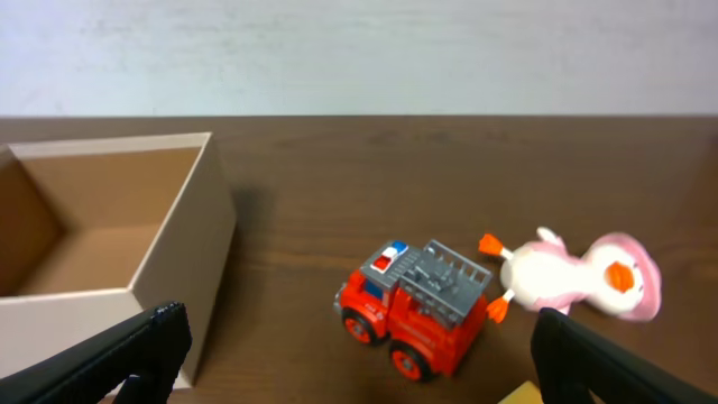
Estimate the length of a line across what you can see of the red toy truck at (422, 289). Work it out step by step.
Real size: about 7.0 cm
Edge pixels: (390, 340), (448, 249)
Size in the image = sqrt((448 - 390)^2 + (340 - 249)^2) = 108 px
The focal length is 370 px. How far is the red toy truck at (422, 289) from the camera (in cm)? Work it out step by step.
Distance from the camera = focal length * real size / size in the image = 370 * 7.0 / 108 = 24.0 cm
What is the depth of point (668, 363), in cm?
24.9
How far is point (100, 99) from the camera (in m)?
0.616
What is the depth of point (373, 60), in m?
0.540
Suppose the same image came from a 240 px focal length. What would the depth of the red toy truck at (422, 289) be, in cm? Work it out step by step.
Distance from the camera = focal length * real size / size in the image = 240 * 7.0 / 108 = 15.6 cm
